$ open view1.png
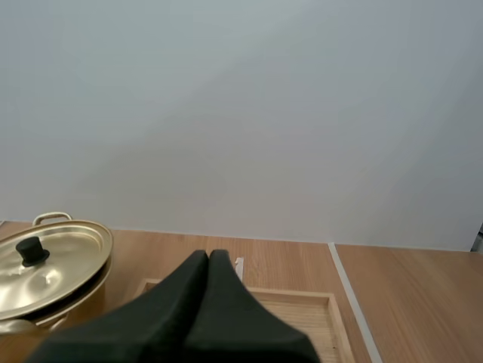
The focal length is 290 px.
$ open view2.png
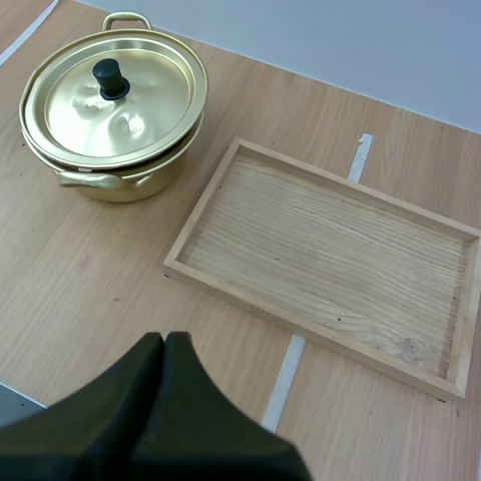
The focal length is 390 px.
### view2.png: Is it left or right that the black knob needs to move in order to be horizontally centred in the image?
right

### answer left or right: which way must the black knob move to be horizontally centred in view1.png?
right

